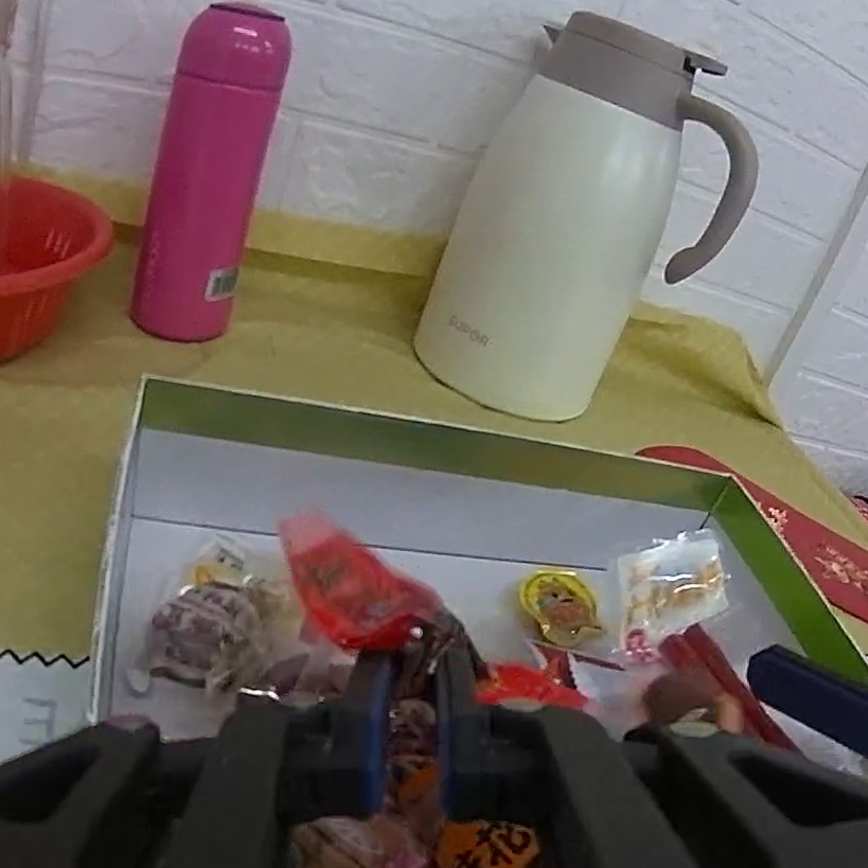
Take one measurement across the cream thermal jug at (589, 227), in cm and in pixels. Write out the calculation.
True size ≈ 14.6 cm
Edge pixels: (476, 172), (688, 275)
Size in pixels = √((688 - 476)² + (275 - 172)²) = 236 px
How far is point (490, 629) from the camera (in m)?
0.329
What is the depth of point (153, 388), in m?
0.277
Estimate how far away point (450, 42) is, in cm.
46.7
